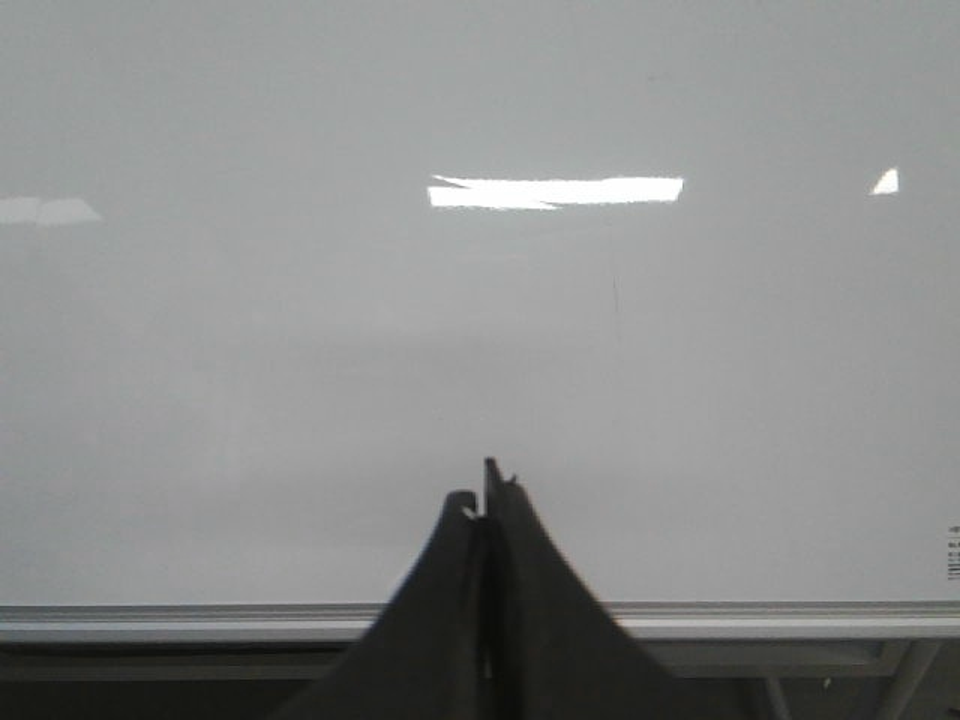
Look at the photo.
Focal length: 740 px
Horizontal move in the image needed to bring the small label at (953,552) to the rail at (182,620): left.
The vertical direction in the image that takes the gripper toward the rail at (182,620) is down.
